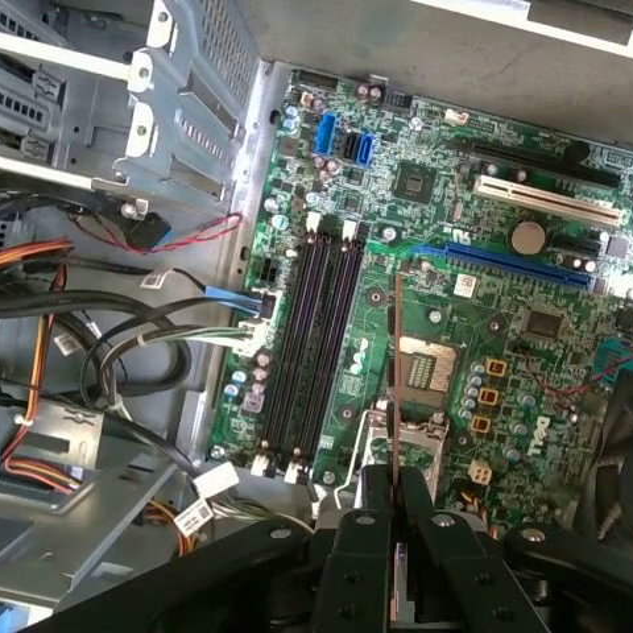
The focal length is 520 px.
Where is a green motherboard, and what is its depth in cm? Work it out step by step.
Pixel: (517, 230)
Endpoints: (249, 262), (620, 356)
Span in pixels = √((620 − 249)² + (356 − 262)²) = 383 px
Real span ≈ 23.6 cm
Depth = focal length × real span ÷ span in pixels = 520 × 23.6 ÷ 383 = 32.0 cm
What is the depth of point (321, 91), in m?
0.302
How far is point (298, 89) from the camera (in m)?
0.301
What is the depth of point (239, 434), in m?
0.327
